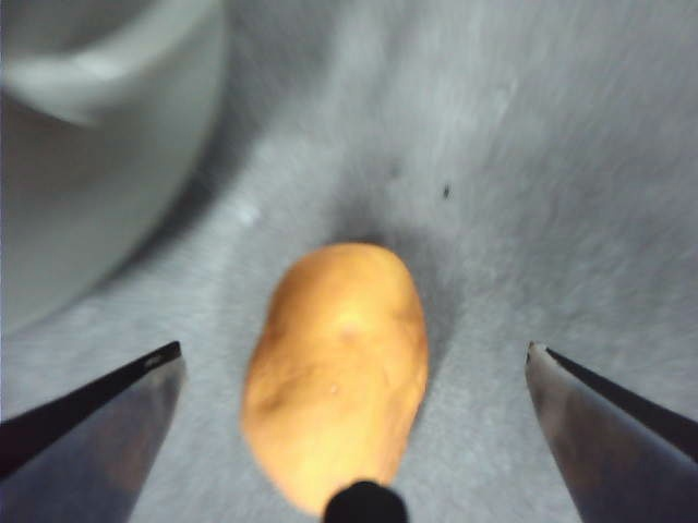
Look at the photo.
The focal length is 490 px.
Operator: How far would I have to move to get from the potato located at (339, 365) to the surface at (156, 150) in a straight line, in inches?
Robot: 3.7 inches
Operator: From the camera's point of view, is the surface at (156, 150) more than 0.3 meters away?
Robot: Nope
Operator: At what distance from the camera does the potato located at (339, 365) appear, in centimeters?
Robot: 14.3 centimeters
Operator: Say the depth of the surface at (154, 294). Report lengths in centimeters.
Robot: 21.7 centimeters
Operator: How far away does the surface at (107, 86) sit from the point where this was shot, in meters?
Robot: 0.121 meters
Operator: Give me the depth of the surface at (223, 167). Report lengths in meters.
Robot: 0.222 meters
